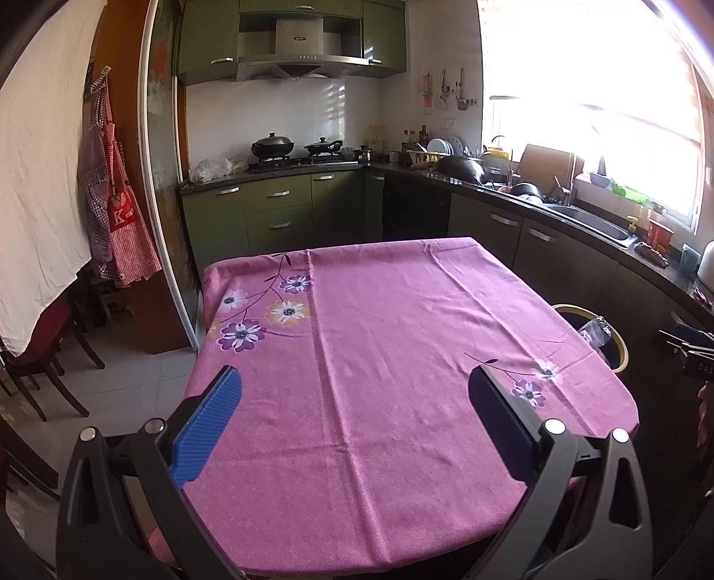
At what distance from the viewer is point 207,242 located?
1634mm

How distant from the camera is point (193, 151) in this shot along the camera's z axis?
1.686 meters

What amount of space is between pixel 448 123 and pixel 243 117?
1.577 metres

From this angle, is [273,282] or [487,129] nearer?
[273,282]

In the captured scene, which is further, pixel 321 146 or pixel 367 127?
pixel 367 127

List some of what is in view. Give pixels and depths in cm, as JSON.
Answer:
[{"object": "pink flowered tablecloth", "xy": [392, 338], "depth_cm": 37.3}]

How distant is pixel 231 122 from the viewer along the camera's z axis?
1.710 m

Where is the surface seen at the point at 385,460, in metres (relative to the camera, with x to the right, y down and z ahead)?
(0.029, 0.156, 0.221)

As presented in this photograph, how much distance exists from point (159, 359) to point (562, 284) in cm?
194.1

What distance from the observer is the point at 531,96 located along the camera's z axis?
1057 mm

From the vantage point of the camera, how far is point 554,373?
29.2cm

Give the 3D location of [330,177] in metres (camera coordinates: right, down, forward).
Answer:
(-0.166, -0.802, 1.787)

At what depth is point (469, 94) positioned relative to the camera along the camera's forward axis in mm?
1374

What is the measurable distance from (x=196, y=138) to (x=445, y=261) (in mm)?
2138

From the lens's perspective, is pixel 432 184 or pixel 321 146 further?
pixel 321 146

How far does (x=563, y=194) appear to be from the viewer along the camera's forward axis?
941mm

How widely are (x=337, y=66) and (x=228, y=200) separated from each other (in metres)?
1.316

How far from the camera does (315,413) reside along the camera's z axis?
0.881ft
